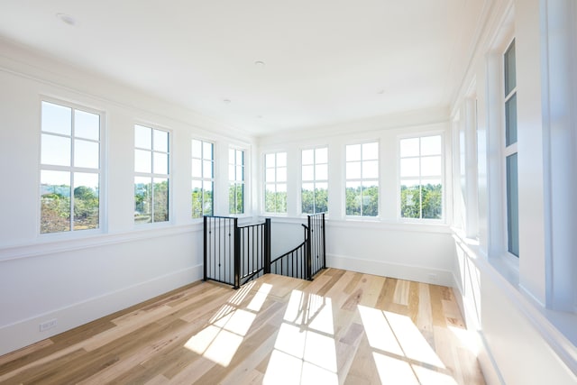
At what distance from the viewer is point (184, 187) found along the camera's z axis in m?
3.89

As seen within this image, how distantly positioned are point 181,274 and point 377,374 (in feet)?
9.75

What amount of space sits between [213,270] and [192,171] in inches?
66.8

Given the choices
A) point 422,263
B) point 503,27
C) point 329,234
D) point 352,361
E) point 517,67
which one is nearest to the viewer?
point 517,67

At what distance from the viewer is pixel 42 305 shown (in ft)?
7.94

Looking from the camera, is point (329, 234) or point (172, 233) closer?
point (172, 233)

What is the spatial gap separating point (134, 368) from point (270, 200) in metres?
3.85

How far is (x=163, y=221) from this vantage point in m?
3.68

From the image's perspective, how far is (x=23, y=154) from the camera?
2344mm

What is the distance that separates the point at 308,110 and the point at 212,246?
2.78m

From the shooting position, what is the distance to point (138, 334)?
245cm

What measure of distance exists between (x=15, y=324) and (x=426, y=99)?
5.29 meters

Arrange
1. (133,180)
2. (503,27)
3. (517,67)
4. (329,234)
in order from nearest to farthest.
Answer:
(517,67)
(503,27)
(133,180)
(329,234)

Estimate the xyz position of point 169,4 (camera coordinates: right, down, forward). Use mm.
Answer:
(-851, -1346, 1764)

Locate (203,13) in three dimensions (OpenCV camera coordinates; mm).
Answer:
(-643, -1346, 1853)

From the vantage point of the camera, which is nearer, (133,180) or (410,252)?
(133,180)

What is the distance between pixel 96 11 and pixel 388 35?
229 centimetres

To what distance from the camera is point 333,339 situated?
235 centimetres

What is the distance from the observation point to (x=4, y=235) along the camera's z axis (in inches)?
87.4

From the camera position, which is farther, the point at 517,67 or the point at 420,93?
the point at 420,93

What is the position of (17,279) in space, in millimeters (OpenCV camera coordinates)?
(-2522, 814, 2287)

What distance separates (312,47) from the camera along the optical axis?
226 centimetres

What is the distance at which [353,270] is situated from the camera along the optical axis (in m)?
4.41
